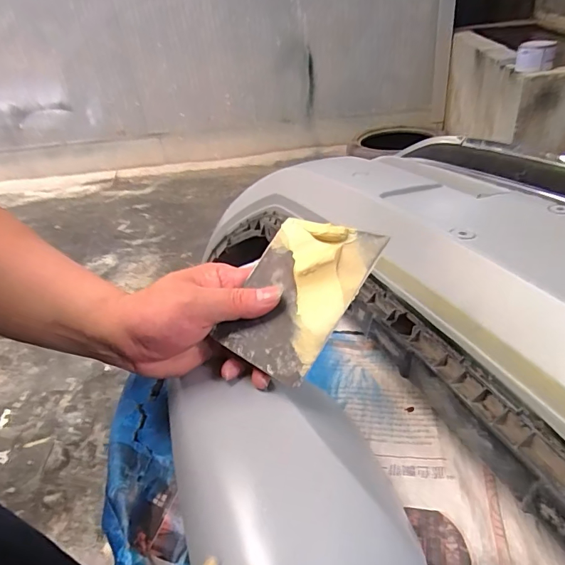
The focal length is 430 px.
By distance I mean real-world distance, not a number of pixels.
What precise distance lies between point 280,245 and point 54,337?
7.13 inches

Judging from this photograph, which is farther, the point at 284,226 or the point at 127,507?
the point at 284,226

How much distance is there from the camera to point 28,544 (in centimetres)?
47.9

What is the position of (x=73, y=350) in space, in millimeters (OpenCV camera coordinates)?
(-156, 52, 326)

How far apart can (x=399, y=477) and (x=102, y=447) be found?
142.3 centimetres

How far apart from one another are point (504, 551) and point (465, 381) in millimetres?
104

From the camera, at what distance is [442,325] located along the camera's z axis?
325 millimetres

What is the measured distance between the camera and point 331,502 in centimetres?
22.6

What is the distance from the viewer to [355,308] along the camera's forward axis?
41.4 cm

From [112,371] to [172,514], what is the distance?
1.60m

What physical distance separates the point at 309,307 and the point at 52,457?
1.51 metres

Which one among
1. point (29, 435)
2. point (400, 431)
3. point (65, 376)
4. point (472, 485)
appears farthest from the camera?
point (65, 376)

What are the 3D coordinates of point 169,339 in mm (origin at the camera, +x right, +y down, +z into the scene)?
(-72, 38, 279)

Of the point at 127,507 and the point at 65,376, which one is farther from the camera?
the point at 65,376

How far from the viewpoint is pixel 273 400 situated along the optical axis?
28.0 centimetres

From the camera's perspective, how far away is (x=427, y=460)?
0.31m

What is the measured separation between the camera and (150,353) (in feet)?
0.95

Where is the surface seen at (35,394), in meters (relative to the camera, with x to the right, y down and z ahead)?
(-0.974, 0.446, 1.712)

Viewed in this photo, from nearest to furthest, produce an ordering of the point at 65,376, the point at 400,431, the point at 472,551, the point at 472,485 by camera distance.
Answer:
1. the point at 472,551
2. the point at 472,485
3. the point at 400,431
4. the point at 65,376

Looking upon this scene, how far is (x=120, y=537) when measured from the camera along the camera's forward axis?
0.26 meters

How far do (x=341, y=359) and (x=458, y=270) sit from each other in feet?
0.47

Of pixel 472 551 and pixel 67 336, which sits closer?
pixel 472 551

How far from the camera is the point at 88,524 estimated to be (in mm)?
1203
